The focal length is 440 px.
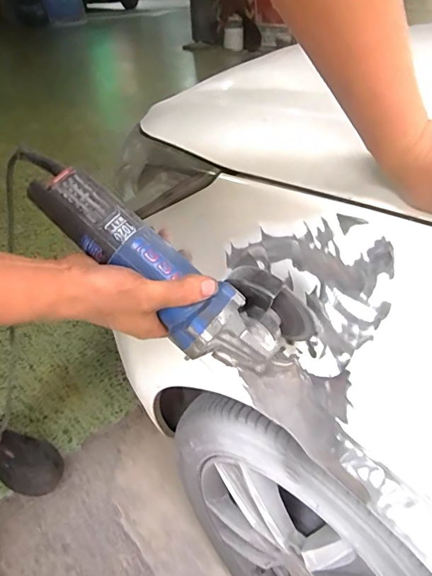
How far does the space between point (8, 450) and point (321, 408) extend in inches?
33.12

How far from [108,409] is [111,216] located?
0.891 meters

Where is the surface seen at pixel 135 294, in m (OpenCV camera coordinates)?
(-0.067, 0.006, 0.366)

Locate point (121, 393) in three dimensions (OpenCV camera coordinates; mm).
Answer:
(-261, 292, 1217)

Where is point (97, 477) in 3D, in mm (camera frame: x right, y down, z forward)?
(-279, 447, 1039)

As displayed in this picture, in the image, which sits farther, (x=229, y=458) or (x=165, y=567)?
(x=165, y=567)

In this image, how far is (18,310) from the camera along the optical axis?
35.2 cm

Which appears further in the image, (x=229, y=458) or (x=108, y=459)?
(x=108, y=459)

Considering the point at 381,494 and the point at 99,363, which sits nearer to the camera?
the point at 381,494

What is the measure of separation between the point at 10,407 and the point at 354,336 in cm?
106.8

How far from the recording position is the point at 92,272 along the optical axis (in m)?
0.372

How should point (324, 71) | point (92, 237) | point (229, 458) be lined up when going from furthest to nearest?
1. point (229, 458)
2. point (92, 237)
3. point (324, 71)

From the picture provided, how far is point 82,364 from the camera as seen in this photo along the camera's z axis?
130.5cm

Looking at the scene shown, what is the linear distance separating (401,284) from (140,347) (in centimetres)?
45.7

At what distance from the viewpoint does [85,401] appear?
1.204m

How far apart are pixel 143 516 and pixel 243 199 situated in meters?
0.812

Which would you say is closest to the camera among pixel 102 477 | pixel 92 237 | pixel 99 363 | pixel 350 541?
pixel 92 237

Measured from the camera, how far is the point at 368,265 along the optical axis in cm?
39.5

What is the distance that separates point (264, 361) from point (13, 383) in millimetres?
1068

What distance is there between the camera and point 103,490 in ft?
3.347

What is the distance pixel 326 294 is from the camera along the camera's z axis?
434mm

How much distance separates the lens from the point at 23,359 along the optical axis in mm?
1317

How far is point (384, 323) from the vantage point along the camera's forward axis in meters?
0.383
